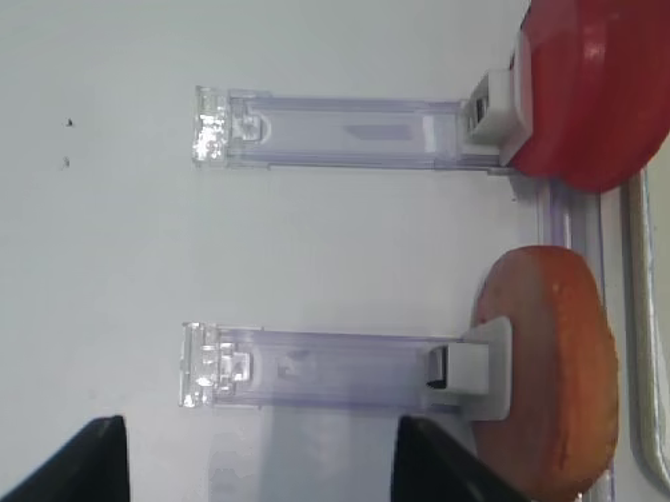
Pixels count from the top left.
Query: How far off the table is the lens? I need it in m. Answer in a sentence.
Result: The camera is at 0.299 m.
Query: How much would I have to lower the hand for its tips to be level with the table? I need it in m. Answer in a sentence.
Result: The drop is 0.175 m.
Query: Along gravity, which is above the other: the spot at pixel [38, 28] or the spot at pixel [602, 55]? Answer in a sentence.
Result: The spot at pixel [602, 55] is higher.
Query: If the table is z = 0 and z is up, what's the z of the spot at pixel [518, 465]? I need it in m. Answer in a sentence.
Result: Its height is 0.067 m.
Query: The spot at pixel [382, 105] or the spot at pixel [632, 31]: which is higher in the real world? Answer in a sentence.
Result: The spot at pixel [632, 31] is higher.
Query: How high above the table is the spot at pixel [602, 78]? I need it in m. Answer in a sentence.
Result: Its height is 0.078 m.
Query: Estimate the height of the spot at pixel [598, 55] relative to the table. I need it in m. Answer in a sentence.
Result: It's 0.080 m up.
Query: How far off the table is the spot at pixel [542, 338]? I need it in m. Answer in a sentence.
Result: It's 0.084 m up.
